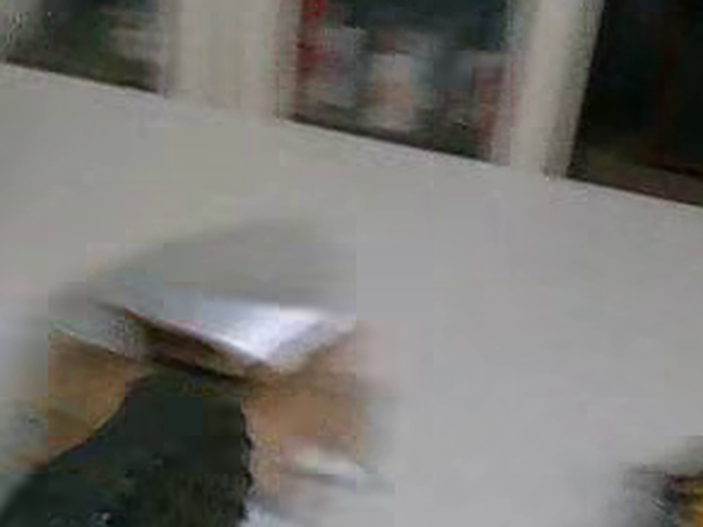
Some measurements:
Is the spot at pixel (347, 412) farther from the camera than the spot at pixel (355, 66)? No.
Is the spot at pixel (680, 482) farther from the camera than the spot at pixel (258, 20)? No.
Is the spot at pixel (644, 499) farther from the camera than the spot at pixel (523, 37)? No.
What's the 3D distance the spot at pixel (258, 20) to the spot at pixel (644, 499)? I get 82.2 centimetres.
Could you estimate how far the spot at pixel (316, 54) is from the camera? Roughly 109.0 centimetres from the viewpoint.
How long would a straight line from the spot at pixel (347, 412) to the spot at pixel (355, 66) be? roughly 81.9 centimetres
Please compute the straight-line distance between the spot at pixel (316, 54) and the spot at pixel (523, 37). Around 23.2 centimetres, point to point.
